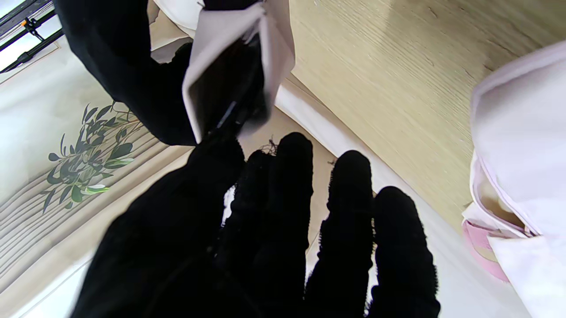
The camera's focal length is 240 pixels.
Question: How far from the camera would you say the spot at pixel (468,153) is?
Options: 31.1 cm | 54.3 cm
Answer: 31.1 cm

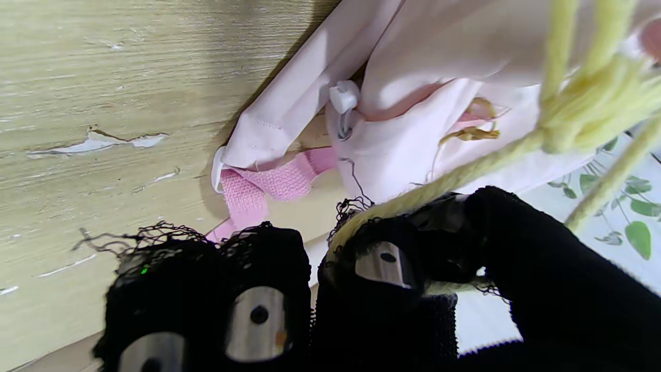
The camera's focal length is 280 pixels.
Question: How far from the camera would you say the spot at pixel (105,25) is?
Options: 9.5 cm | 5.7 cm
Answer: 9.5 cm

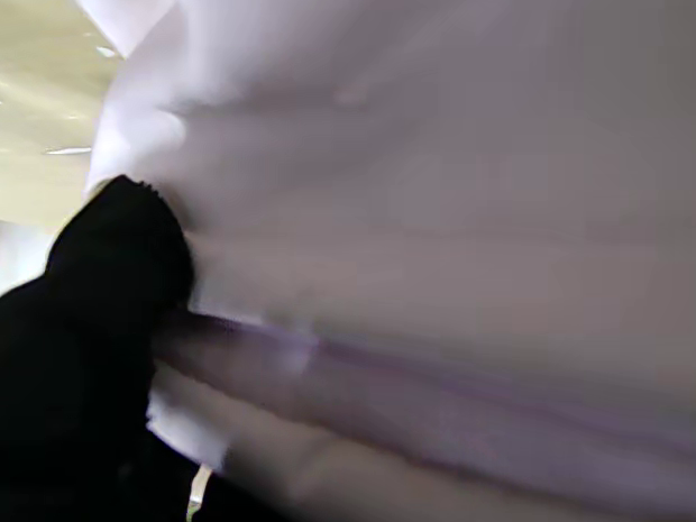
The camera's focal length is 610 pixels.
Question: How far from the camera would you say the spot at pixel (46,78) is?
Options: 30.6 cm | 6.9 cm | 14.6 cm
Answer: 30.6 cm

